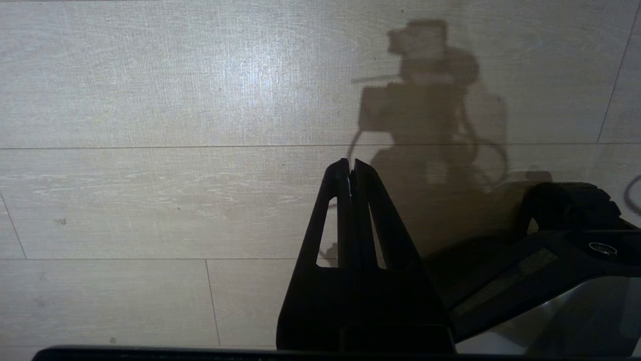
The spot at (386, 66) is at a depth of 0.444 m.
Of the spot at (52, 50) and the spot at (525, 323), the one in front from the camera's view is the spot at (525, 323).
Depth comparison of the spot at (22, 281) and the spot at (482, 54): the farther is the spot at (22, 281).
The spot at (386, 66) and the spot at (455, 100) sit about 0.111 m from each other.
